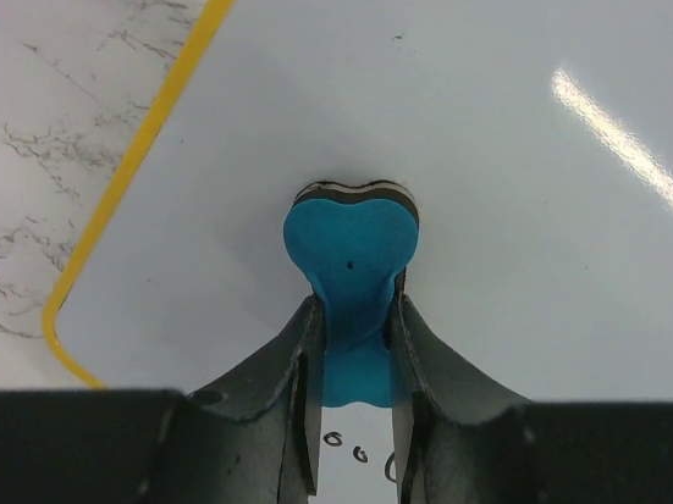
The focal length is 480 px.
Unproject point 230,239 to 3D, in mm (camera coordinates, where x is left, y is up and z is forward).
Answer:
(37, 4, 169)

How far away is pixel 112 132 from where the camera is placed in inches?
10.12

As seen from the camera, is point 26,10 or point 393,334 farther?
point 26,10

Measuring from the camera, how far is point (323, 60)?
0.438 ft

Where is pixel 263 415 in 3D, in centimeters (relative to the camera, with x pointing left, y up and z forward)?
(0.9, -2.0, 6.1)

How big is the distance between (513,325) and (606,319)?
2.9cm

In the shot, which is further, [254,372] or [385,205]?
[385,205]

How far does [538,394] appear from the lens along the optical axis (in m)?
0.166

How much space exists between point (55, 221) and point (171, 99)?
0.138 meters

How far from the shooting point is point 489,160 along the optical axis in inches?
5.45

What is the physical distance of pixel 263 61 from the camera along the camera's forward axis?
13.8 cm

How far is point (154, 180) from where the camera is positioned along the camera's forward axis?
167mm

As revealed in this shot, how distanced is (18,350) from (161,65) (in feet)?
0.538

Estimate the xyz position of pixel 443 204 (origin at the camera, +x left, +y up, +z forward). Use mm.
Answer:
(-33, 15, 147)

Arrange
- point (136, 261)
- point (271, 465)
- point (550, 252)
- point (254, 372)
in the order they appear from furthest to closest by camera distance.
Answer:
point (136, 261)
point (550, 252)
point (254, 372)
point (271, 465)

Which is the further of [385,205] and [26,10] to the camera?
[26,10]

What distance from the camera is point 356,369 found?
0.479 ft

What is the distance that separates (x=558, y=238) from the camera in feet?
0.474

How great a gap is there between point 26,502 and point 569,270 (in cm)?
14.7

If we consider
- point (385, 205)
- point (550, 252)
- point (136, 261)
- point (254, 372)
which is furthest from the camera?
point (136, 261)

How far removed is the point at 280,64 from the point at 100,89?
6.49 inches

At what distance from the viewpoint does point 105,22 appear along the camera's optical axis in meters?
0.259

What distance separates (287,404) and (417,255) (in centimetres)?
9.0
